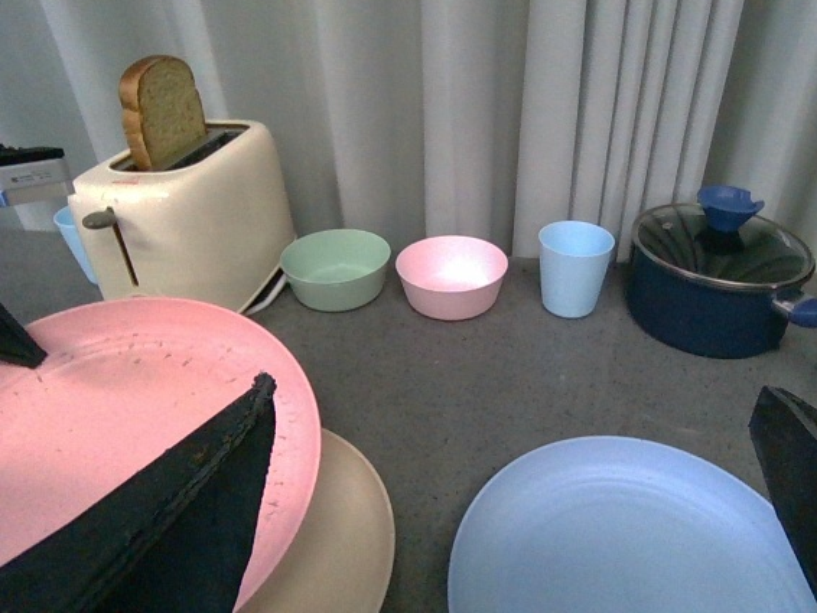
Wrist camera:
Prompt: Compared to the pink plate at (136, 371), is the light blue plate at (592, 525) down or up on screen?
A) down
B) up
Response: A

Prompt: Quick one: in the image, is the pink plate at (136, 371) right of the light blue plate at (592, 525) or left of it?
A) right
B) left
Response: B

